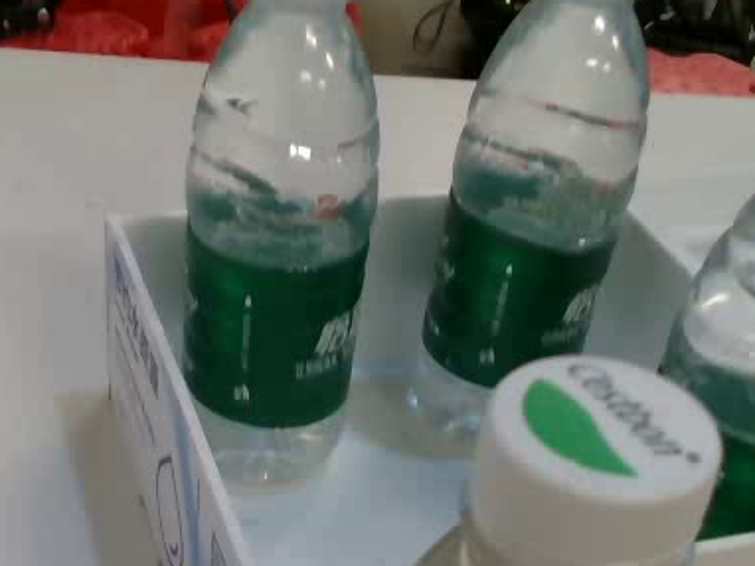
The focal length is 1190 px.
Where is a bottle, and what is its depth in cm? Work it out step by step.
Pixel: (281, 165)
Edges: (189, 223), (369, 230)
Size in the image = √((369 - 189)² + (230 - 223)²) = 180 px
Real size ≈ 5.6 cm
Distance = focal length · real size / size in the image = 1190 · 5.6 / 180 = 37.0 cm
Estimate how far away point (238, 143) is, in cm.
34.4
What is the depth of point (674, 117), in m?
0.706
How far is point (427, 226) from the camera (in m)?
0.451
